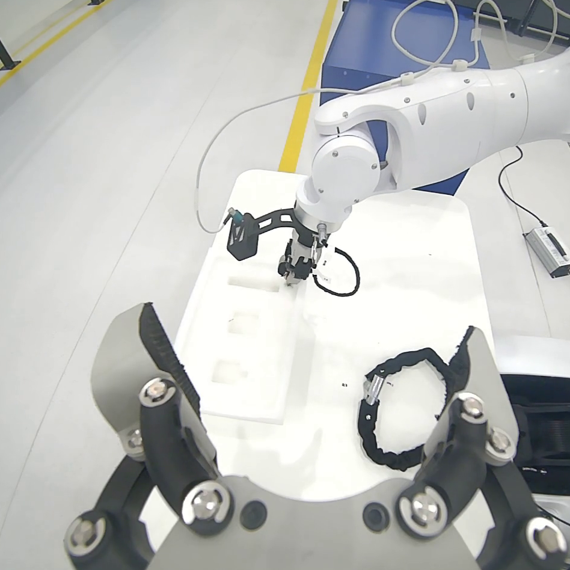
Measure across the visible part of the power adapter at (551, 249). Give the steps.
Actual size ≈ 29.3 cm
Edge pixels: (535, 228), (569, 274)
Size in the image = sqrt((569 - 535)^2 + (274 - 228)^2) = 57 px
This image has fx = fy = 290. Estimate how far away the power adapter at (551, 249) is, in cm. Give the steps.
Depth = focal length * actual size / size in the image = 290 * 29.3 / 57 = 149.1 cm
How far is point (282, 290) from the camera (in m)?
0.54
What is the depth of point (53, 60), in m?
2.16
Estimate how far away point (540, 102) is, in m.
0.27
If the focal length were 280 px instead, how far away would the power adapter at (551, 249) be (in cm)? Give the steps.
Depth = focal length * actual size / size in the image = 280 * 29.3 / 57 = 143.9 cm
